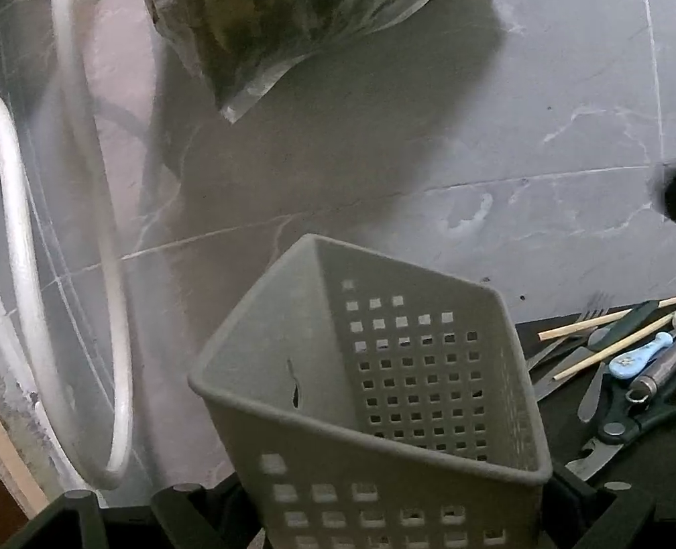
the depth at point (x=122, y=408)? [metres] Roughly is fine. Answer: Depth: 0.42 m.
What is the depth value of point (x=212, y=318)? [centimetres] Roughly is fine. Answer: Point (x=212, y=318) sits about 47 cm away.
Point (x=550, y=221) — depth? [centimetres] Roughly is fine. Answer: 42 cm, roughly.
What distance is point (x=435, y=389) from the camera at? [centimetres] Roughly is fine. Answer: Close to 19 cm.
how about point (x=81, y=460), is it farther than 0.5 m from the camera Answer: No.
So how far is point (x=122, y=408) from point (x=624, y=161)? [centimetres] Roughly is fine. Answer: About 51 cm apart.
